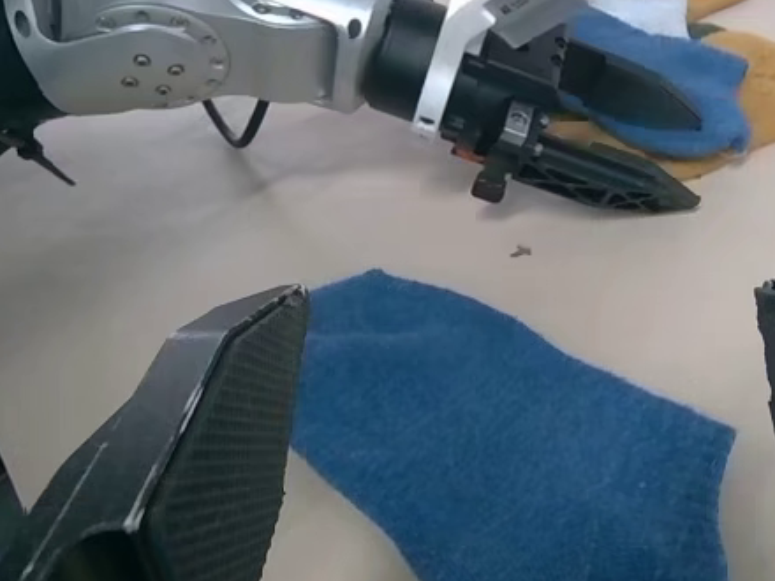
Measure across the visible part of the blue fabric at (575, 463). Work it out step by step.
Physical size ≈ 11.2 cm
Edges: (312, 463), (724, 463)
Apparent size = 724 - 312 = 412 px
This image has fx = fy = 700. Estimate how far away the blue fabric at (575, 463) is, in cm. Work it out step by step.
Depth = focal length · physical size / apparent size = 700 · 11.2 / 412 = 19.0 cm
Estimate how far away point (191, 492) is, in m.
0.06
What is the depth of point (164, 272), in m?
0.27
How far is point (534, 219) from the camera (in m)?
0.28
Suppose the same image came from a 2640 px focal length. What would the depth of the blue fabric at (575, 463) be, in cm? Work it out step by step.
Depth = focal length · physical size / apparent size = 2640 · 11.2 / 412 = 71.8 cm
